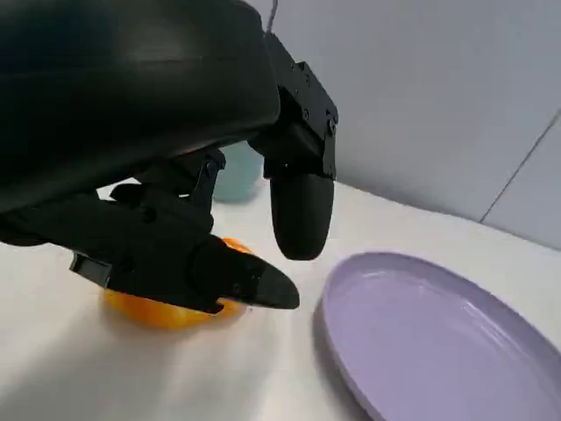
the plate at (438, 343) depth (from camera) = 0.267 meters
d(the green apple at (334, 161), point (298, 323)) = no green apple in view
